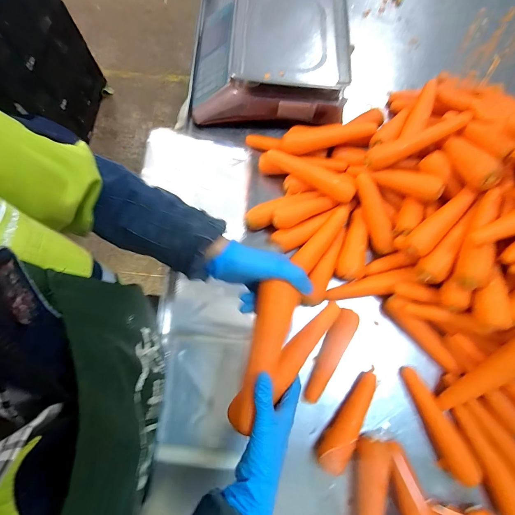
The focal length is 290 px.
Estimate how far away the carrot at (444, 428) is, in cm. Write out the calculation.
Endpoints: (403, 367), (472, 486)
Real size ≈ 22.7 cm
Size in pixels = sqrt((472 - 403)^2 + (486 - 367)^2) = 138 px
Distance = focal length * real size / size in pixels = 290 * 22.7 / 138 = 47.7 cm
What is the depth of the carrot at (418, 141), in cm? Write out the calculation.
Endpoints: (365, 163), (471, 114)
Real size ≈ 21.6 cm
Size in pixels = sqrt((471 - 365)^2 + (163 - 114)^2) = 117 px
Distance = focal length * real size / size in pixels = 290 * 21.6 / 117 = 53.5 cm
